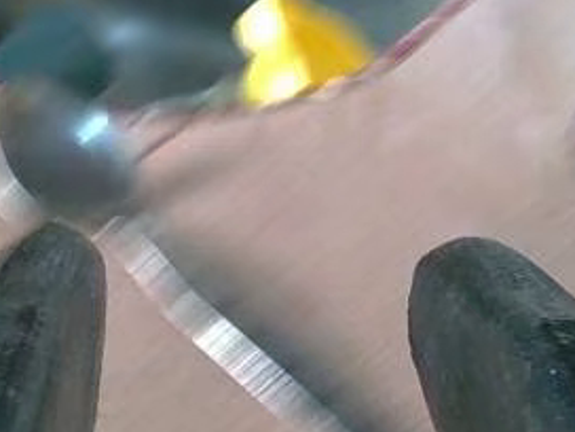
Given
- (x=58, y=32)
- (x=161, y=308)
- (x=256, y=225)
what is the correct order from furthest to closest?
(x=58, y=32) → (x=256, y=225) → (x=161, y=308)

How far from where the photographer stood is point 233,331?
0.183 m

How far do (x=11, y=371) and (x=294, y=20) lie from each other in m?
0.378

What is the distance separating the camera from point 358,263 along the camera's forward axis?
20.1 cm

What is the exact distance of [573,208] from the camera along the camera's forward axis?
8.42 inches

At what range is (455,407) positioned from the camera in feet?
0.298

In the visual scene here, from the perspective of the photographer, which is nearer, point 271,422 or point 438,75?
point 271,422

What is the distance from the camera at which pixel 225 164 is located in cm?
24.0

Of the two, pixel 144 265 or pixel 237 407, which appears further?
pixel 144 265

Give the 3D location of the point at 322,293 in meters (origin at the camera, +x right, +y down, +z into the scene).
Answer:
(0.007, 0.017, 0.192)

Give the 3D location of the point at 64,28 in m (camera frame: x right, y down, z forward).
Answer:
(-0.153, -0.128, 0.568)

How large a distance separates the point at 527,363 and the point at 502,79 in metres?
0.211

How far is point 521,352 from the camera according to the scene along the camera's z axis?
0.075 m

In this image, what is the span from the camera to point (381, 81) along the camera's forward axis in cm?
27.6

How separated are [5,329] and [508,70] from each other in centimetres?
23.3

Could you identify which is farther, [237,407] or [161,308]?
[161,308]

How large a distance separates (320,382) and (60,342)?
4.02 inches

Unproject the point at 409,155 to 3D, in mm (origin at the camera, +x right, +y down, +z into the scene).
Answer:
(33, -17, 239)

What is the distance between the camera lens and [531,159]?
234 mm

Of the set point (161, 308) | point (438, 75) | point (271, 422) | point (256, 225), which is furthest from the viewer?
point (438, 75)

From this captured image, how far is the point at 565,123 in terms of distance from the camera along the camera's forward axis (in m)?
0.248

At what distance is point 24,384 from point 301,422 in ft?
0.337
